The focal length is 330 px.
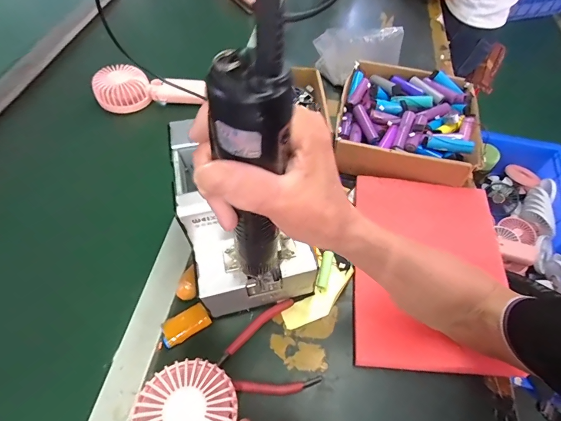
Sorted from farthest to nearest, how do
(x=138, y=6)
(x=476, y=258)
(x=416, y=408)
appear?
(x=138, y=6) → (x=476, y=258) → (x=416, y=408)

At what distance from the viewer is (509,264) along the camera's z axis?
0.667 m

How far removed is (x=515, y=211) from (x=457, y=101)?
1.412 feet

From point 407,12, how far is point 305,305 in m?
0.732

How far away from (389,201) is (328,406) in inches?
10.96

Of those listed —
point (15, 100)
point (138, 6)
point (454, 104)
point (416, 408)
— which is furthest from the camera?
point (138, 6)

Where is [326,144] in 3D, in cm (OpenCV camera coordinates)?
(2.9, -4.0, 20.0)

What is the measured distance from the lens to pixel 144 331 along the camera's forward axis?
40.6cm

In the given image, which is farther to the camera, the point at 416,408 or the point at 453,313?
the point at 416,408

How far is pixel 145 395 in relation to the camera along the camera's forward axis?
293 millimetres

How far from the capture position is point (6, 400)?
1.805 feet

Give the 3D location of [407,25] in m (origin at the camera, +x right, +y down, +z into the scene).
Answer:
(0.298, -0.432, 0.742)

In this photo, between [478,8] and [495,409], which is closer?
[495,409]

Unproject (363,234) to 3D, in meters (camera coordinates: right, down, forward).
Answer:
(0.064, 0.018, 0.243)

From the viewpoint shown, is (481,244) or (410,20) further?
(410,20)

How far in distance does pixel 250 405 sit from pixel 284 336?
0.255ft

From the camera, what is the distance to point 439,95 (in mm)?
519

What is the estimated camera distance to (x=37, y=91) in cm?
60.8

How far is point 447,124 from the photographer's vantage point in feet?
1.622

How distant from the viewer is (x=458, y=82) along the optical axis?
533mm

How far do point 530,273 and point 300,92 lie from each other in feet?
2.001

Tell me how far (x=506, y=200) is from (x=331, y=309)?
0.628 m

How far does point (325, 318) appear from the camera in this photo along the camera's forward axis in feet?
1.303
